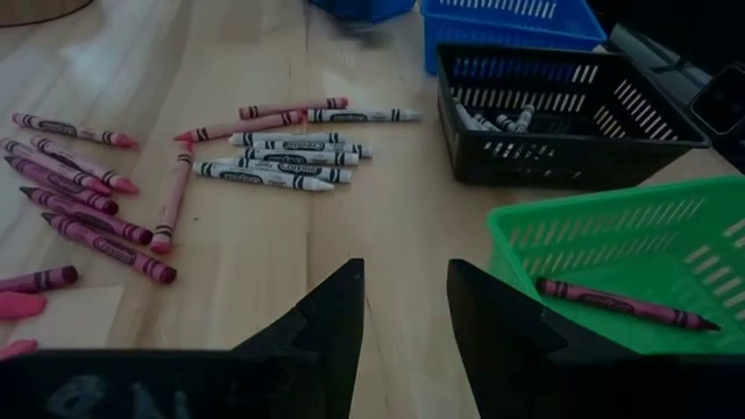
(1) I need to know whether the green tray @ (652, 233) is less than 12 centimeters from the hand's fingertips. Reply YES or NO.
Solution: NO
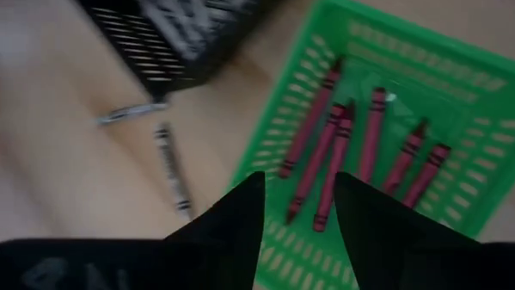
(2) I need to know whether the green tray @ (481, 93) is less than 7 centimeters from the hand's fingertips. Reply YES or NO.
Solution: NO
